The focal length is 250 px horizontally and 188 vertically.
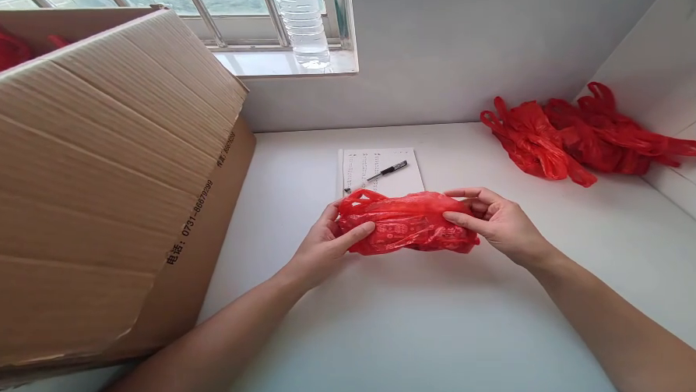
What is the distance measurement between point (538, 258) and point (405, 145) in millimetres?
361

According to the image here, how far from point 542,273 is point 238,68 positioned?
76.8 cm

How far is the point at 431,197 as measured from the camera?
0.301 m

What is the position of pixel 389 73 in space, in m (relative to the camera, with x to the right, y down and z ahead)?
(0.083, -0.326, 0.463)

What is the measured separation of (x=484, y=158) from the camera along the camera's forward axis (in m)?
0.460

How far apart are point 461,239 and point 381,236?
0.097 meters

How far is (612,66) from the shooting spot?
15.10 inches

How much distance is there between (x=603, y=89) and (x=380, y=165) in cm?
52.1

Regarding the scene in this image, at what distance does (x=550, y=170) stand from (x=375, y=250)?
33.9 cm

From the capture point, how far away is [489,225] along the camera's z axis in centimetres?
25.8

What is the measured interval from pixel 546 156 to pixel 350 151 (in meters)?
0.369

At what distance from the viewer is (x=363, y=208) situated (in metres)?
0.322

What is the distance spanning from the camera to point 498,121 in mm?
480

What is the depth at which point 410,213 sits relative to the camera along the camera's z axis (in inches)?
11.87

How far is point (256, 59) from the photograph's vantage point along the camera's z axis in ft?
1.865

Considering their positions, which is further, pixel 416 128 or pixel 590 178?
pixel 416 128

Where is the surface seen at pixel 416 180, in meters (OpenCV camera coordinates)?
(0.127, -0.038, 0.436)

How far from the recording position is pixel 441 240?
11.16 inches

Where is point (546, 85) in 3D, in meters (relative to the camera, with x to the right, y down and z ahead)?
(0.445, -0.327, 0.456)
